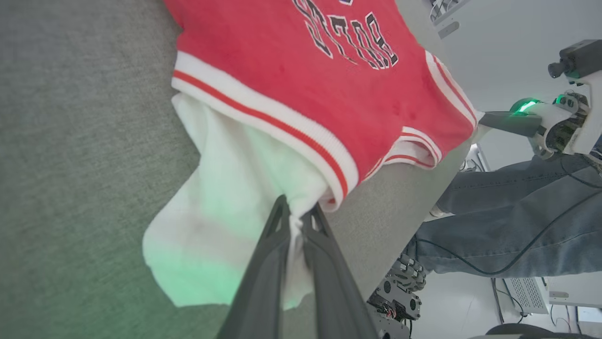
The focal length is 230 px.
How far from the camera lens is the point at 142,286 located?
0.098 metres

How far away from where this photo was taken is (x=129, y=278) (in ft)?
0.316

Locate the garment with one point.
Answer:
(291,79)

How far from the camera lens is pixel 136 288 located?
97mm

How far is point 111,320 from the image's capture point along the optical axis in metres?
0.091
